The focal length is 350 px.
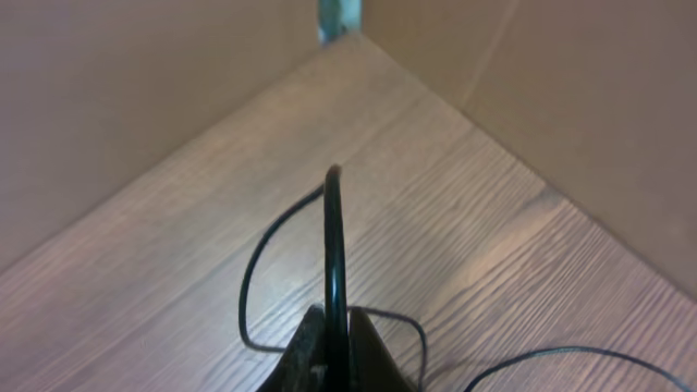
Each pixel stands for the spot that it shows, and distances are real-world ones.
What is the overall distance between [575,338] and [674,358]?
10.5 centimetres

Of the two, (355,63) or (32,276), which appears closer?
(32,276)

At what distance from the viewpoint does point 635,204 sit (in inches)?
15.27

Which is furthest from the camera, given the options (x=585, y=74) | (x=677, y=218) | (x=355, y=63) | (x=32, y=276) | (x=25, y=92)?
(x=355, y=63)

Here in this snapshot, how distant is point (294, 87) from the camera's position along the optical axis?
0.53m

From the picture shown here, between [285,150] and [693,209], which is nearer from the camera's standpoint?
[693,209]

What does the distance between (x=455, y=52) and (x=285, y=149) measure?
0.25 meters

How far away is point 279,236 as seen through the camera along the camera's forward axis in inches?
17.33

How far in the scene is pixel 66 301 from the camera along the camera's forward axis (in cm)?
41.2

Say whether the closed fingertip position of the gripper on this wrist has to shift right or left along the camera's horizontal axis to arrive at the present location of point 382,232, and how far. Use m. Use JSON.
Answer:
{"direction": "right", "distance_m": 0.047}

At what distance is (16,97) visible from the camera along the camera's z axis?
30.2cm

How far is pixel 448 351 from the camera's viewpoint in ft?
1.28

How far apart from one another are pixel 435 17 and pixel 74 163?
450 millimetres

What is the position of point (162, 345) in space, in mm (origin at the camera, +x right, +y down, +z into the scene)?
(-205, 170, 394)

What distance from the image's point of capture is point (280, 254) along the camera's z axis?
0.43 meters

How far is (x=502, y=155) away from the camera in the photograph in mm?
482

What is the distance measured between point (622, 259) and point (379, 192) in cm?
30.7

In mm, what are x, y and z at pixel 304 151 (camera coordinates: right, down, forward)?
(-56, -58, 485)

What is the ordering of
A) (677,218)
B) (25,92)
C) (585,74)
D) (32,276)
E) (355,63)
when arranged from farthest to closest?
(355,63) → (32,276) → (677,218) → (585,74) → (25,92)

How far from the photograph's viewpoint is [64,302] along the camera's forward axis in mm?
411

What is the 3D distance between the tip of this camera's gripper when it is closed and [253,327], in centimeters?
34.4

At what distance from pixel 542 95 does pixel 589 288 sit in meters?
0.23

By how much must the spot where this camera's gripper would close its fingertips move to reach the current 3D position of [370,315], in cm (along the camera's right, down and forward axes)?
(2.9, 10.4, 31.0)

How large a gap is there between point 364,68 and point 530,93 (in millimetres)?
241

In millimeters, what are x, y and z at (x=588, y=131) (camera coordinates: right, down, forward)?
(261, -68, 376)

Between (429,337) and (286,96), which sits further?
(286,96)

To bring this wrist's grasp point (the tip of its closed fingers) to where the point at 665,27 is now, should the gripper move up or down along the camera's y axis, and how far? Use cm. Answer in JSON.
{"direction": "up", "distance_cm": 16.4}
